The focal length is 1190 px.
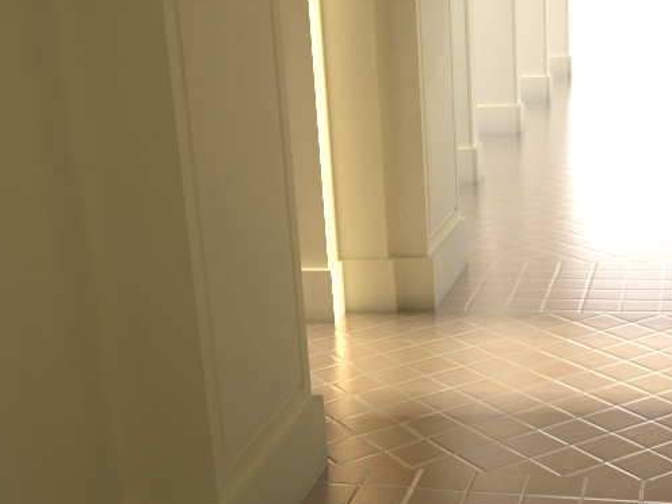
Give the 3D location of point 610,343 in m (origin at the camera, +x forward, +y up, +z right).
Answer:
(8.38, -0.65, 1.95)

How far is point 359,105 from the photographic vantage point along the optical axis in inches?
361

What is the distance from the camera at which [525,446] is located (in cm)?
673

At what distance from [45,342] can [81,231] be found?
54 cm

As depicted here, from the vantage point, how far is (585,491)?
611cm

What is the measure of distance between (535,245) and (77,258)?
22.8ft

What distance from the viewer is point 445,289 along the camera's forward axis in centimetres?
985

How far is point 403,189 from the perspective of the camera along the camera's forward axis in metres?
9.36

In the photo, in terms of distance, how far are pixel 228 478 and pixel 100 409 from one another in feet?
2.20

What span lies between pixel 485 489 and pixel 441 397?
1405 mm

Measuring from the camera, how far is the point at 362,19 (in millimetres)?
9014

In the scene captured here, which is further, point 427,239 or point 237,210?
point 427,239

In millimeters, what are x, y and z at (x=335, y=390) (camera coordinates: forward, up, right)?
(7837, -925, -4)

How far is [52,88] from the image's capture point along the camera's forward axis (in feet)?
15.8

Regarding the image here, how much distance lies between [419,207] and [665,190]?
16.5 ft

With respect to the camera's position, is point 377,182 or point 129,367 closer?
point 129,367

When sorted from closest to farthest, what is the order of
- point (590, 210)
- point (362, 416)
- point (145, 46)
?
1. point (145, 46)
2. point (362, 416)
3. point (590, 210)

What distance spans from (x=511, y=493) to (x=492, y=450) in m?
0.58

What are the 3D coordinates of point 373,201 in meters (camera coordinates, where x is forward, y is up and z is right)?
(9.35, 0.39, 0.29)

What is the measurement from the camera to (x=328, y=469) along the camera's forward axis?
661cm

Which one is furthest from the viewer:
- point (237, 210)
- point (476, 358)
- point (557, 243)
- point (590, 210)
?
point (590, 210)

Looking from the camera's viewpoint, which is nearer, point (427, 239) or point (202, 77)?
point (202, 77)

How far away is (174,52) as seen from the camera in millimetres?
4838
